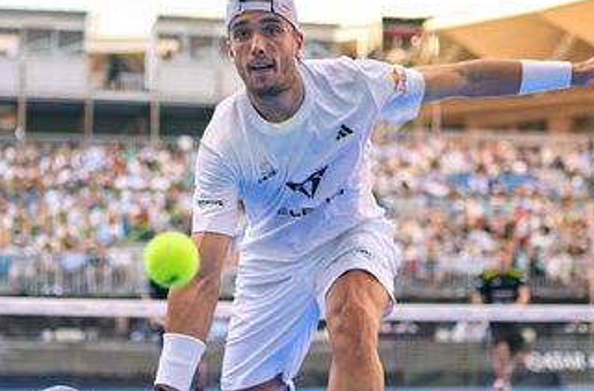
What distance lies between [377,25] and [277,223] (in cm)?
3508

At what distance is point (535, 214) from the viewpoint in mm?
26018

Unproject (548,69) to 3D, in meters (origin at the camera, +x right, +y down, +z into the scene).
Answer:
(1.05, -0.53, 5.21)

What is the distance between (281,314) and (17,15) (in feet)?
117

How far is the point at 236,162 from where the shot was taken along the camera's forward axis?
4.89 meters

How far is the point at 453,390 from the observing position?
64.0ft

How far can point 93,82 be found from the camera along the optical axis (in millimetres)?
39445

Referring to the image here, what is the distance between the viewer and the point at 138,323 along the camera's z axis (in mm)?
17946

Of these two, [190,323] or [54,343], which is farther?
[54,343]

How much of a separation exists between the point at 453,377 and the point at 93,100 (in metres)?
23.0

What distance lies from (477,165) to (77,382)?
679 inches

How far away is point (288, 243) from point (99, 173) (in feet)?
81.7

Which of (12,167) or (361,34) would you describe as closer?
(12,167)

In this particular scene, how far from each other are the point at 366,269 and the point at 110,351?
528 inches

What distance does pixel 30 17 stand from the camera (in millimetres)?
39495

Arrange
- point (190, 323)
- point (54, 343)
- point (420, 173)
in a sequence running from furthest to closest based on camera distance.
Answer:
1. point (420, 173)
2. point (54, 343)
3. point (190, 323)

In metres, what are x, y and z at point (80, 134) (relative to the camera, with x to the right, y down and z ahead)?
(-7.16, -2.03, 40.50)

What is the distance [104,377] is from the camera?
17907 mm

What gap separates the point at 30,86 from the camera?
39.0 m

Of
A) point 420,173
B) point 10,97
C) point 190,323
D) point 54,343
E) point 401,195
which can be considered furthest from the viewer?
point 10,97

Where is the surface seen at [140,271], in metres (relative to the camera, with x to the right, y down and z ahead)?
(-2.41, 1.17, 18.79)

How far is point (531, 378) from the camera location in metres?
19.0

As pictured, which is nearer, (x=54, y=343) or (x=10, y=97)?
(x=54, y=343)
